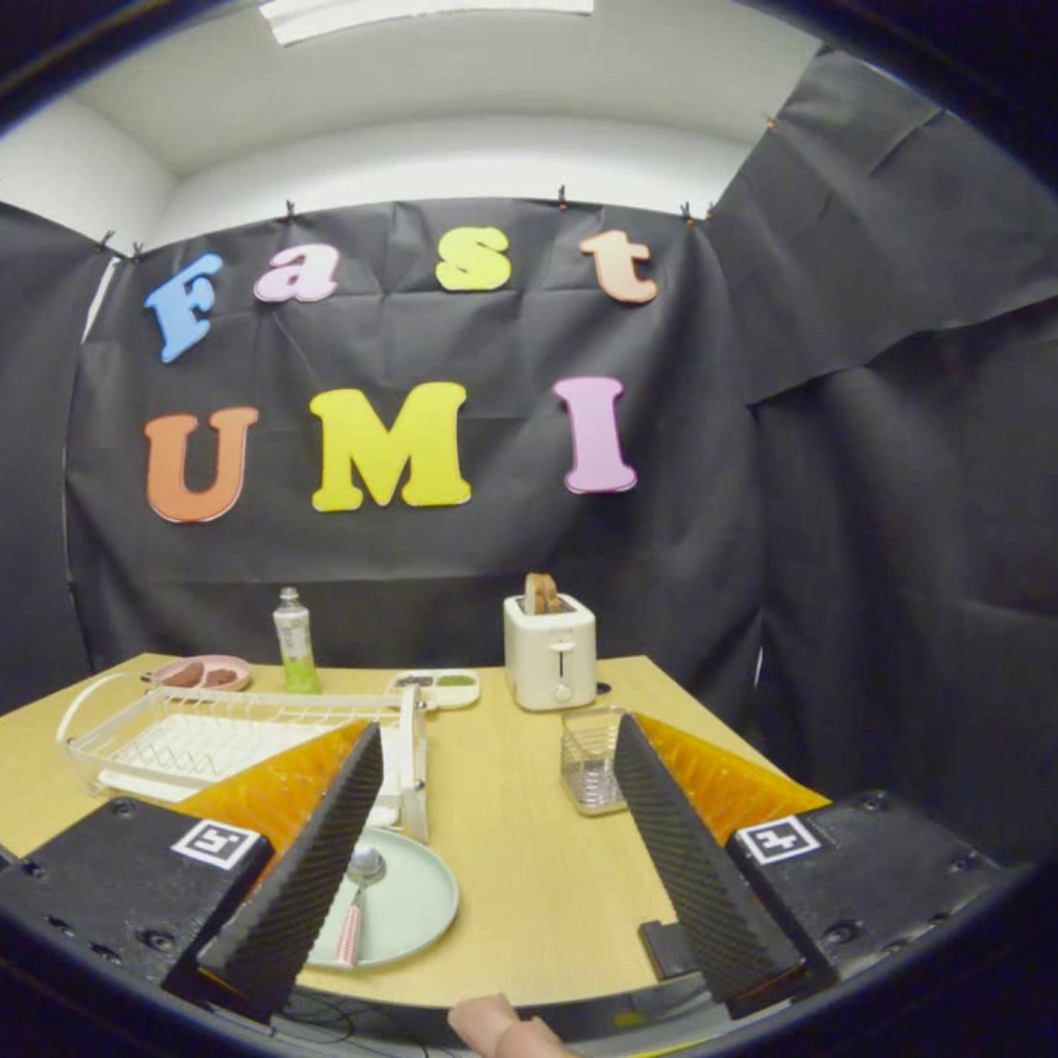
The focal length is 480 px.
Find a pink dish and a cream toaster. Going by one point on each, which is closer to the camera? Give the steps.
Pink dish: at (215, 673), depth ≈ 74.7 cm
Cream toaster: at (550, 651), depth ≈ 67.6 cm
Comparison: 67.6 < 74.7
Closer: cream toaster
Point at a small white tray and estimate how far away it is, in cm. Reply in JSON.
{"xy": [438, 688], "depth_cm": 76.1}
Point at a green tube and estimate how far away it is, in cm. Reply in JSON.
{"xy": [296, 642], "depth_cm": 73.2}
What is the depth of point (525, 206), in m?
1.023
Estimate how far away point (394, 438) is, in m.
1.008
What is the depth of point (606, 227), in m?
1.041
